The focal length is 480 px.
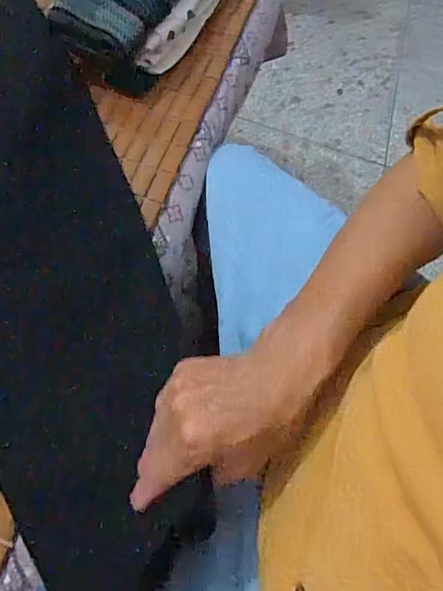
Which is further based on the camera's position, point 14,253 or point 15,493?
point 14,253

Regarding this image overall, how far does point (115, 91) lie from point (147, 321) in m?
0.280

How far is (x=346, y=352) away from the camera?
12.52 inches

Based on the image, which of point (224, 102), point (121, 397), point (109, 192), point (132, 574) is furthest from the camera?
point (224, 102)

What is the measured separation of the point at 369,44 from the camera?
1317mm

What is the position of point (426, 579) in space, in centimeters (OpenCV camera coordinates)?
(8.0, 11.0, 22.9)

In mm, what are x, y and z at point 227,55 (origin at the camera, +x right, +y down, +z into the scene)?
(8, -334, 623)

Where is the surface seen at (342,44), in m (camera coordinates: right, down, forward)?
(0.341, -0.713, 1.294)

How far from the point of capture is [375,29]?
1366mm

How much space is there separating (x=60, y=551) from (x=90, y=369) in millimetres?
140

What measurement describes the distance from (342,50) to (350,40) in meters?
0.058

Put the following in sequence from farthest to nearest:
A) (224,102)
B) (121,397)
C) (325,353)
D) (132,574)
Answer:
(224,102) → (121,397) → (132,574) → (325,353)

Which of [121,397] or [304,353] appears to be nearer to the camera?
[304,353]

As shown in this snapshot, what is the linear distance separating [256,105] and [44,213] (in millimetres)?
842

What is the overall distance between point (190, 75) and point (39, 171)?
0.241 m

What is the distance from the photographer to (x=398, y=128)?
1235 millimetres

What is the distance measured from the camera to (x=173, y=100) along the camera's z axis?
56.7 cm

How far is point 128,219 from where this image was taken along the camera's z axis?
510mm

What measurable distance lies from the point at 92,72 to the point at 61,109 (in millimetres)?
61

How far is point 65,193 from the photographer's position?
0.499 metres

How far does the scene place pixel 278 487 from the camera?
0.337 meters

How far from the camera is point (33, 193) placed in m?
0.491
